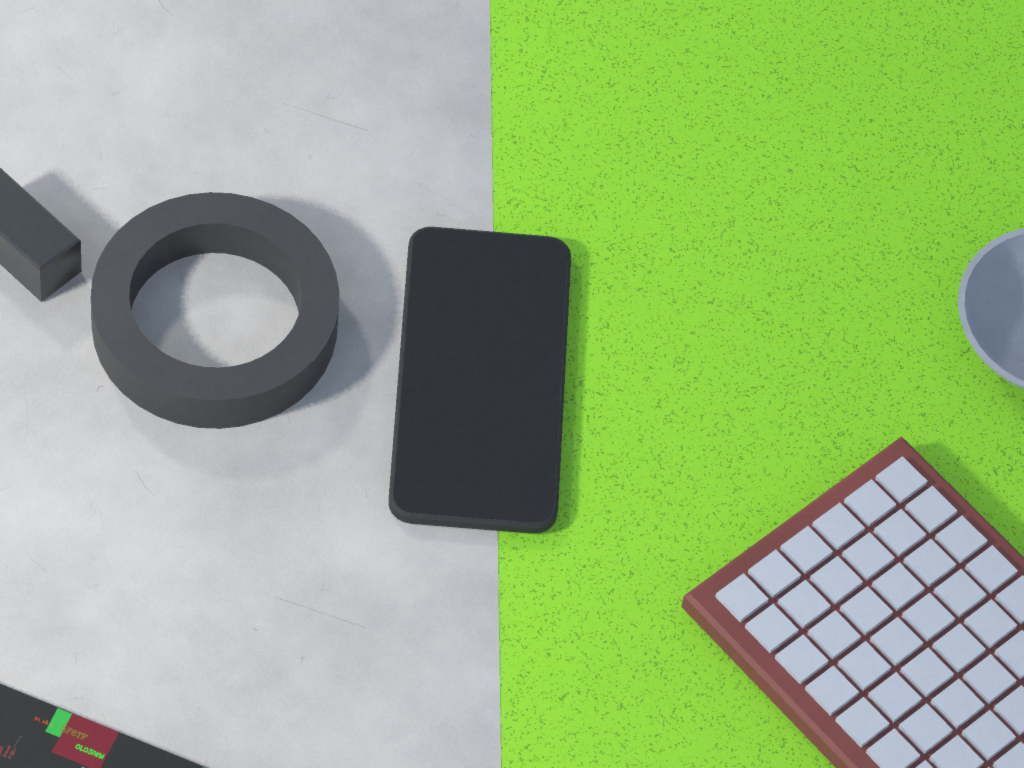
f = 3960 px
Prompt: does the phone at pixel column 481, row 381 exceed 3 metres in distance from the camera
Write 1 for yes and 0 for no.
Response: 0

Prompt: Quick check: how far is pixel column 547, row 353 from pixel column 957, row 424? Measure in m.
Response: 0.19 metres.

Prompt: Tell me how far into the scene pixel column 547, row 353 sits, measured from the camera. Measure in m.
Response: 1.77 metres.

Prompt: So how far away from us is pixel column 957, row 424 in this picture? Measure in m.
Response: 1.77 metres.

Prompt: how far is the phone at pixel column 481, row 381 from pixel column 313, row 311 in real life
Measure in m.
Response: 0.08 metres.

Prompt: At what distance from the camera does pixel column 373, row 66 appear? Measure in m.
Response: 1.85 metres.

